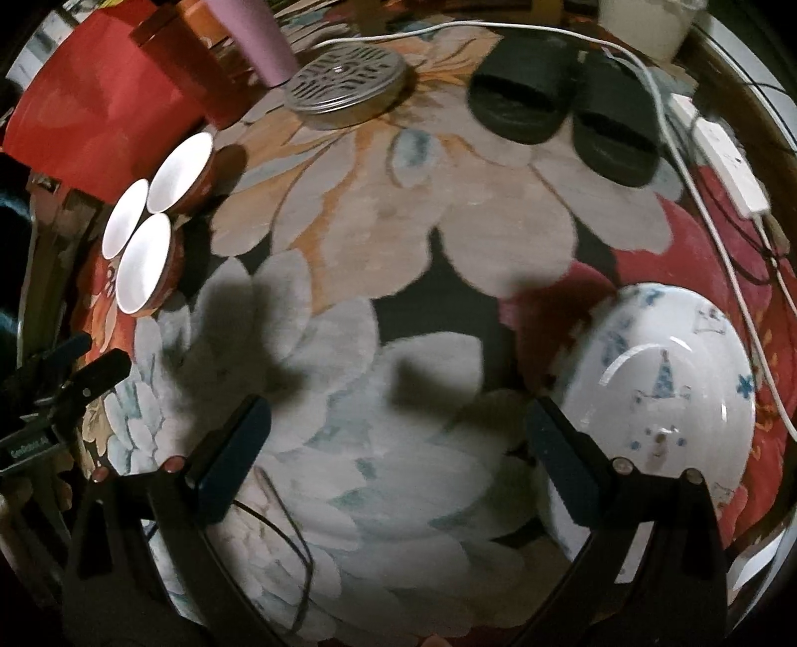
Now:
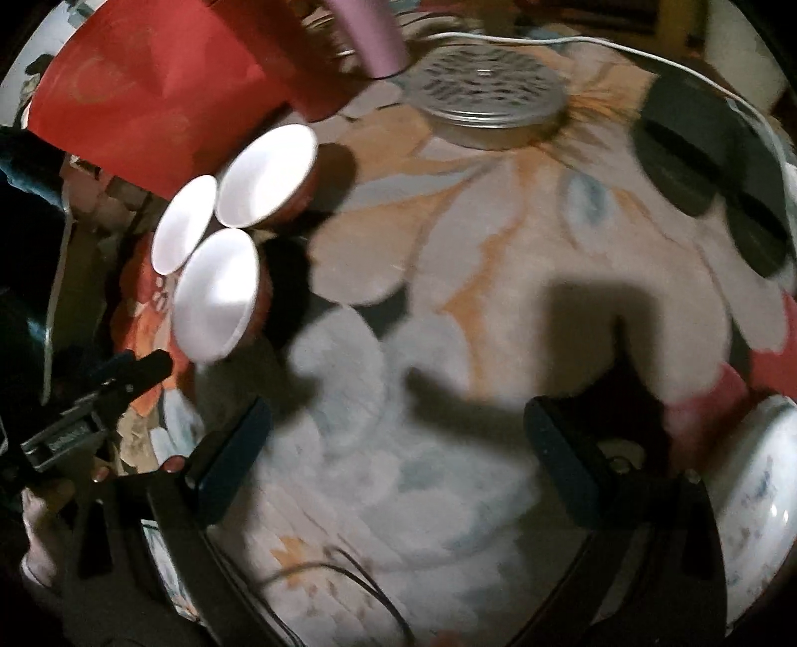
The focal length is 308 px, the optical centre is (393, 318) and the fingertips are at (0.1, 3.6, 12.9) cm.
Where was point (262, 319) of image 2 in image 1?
[177, 277]
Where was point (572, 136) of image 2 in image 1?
[411, 104]
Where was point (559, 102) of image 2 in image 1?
[395, 80]
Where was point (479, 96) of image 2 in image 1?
[329, 88]
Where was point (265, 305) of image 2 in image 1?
[179, 267]
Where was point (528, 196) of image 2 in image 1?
[363, 156]
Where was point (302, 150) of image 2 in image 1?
[205, 151]
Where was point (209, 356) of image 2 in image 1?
[139, 308]
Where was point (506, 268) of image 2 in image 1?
[339, 210]
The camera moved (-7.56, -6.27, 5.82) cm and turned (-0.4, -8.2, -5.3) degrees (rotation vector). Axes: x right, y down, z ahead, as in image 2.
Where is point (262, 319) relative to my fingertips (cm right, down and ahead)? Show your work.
Same point in image 1: (177, 277)
Lens distortion: too large to triangulate
Depth by eye ≈ 21.3 cm
Right of the camera ≈ -9.7 cm
Down from the camera ≈ 0.1 cm
From the fingertips = (right, down, depth) - fingertips = (-9.7, 0.1, 21.3) - (0.1, 3.6, 12.9) = (-9.8, -3.5, 8.4) cm
Is that point where the fingertips would close? no
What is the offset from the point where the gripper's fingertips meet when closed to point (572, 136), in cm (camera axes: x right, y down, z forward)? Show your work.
Same point in image 1: (411, 104)
Lens distortion: too large to triangulate
Depth by eye ≈ 19.3 cm
Right of the camera ≈ 15.1 cm
Down from the camera ≈ -15.3 cm
From the fingertips = (right, down, depth) - fingertips = (15.1, -15.3, 19.3) - (0.1, 3.6, 12.9) = (15.0, -18.9, 6.4) cm
Is that point where the fingertips would close? no
